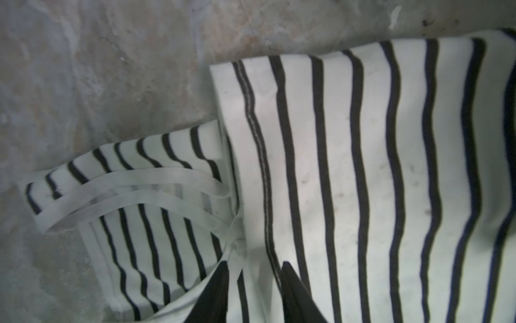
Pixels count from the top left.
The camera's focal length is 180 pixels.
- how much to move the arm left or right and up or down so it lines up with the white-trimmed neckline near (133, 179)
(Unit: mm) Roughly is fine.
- left by 86 mm, up by 21 mm
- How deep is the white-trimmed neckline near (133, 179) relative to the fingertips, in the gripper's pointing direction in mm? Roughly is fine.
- 52 mm
